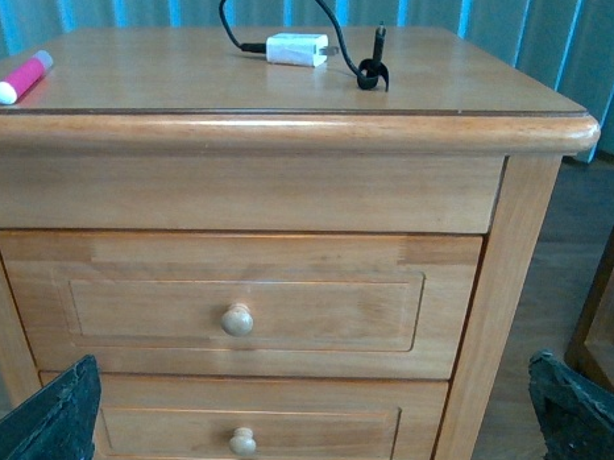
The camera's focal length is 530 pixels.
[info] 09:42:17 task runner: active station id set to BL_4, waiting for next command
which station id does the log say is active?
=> the active station id is BL_4.
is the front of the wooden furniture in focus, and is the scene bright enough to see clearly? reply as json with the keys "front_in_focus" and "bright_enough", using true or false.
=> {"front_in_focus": true, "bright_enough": true}
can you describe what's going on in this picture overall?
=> a light wooden cabinet with round knobs stands in front of a blue-green curtain or panelled backdrop. on top there's a pink tube with a white end, a small white box-like item and a black cable. dark textured gripper fingers poke in at the lower left and right.
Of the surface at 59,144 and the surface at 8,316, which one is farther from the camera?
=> the surface at 8,316
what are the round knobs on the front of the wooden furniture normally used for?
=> pulling the drawers open
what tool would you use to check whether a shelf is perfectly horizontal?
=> a spirit level
